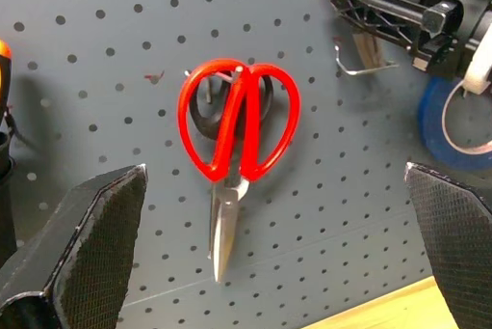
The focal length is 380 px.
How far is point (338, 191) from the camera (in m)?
0.35
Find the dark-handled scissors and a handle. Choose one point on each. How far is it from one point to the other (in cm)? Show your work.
Dark-handled scissors: pixel (243, 92), depth: about 24.8 cm
Handle: pixel (251, 171), depth: about 27.0 cm
Gap across the image: about 5.4 cm
Depth gap = 27.0 - 24.8 = 2.2 cm
Straight-line distance = sqrt(gap across the image^2 + depth gap^2) = sqrt(5.4^2 + 2.2^2) = 5.8 cm
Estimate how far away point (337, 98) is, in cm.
31.5
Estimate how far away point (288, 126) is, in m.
0.28
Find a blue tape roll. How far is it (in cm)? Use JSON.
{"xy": [490, 154], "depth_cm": 35.2}
